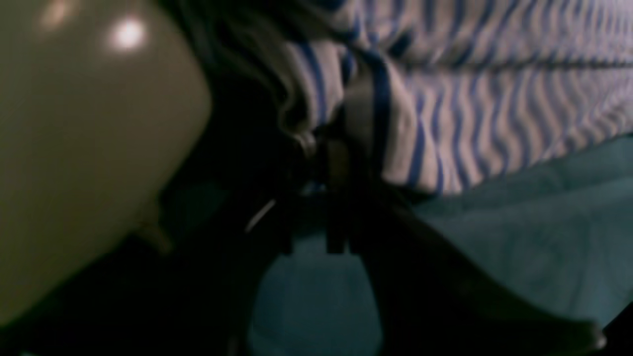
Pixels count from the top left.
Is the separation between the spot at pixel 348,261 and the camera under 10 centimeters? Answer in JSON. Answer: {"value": false}
